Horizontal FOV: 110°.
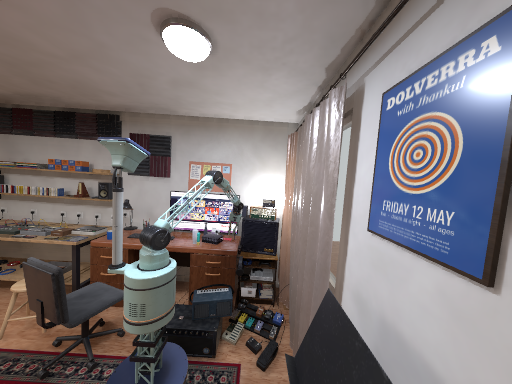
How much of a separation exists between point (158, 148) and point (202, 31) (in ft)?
6.282

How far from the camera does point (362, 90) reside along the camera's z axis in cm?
99.0

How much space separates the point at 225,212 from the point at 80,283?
191.5 centimetres

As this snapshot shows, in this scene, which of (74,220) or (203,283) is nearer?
(203,283)

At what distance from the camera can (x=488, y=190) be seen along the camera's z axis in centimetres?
41.4

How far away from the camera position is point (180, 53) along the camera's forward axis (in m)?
1.133

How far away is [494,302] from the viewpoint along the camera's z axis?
0.403 m

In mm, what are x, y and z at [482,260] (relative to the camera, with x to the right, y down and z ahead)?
(521, 158, 416)

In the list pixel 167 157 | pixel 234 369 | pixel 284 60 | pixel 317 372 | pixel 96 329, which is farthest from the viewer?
pixel 167 157

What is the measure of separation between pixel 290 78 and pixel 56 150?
3.381m

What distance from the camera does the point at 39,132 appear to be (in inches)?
101.89

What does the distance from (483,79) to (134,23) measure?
5.037 ft

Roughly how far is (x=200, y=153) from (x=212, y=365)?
2341 millimetres

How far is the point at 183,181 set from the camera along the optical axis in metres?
2.640

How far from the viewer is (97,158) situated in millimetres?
2620

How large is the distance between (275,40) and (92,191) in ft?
10.175

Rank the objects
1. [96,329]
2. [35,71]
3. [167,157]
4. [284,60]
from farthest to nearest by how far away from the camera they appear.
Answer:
[167,157] > [96,329] > [35,71] > [284,60]

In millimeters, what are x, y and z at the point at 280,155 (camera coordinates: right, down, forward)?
(354, -527, 2610)

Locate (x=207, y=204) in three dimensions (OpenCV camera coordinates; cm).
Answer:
(-66.2, 17.1, 246.6)

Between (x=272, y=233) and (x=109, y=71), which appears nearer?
(x=109, y=71)

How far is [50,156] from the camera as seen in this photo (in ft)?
8.596

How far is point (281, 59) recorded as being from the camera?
49.19 inches

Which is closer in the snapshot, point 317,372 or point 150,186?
point 317,372
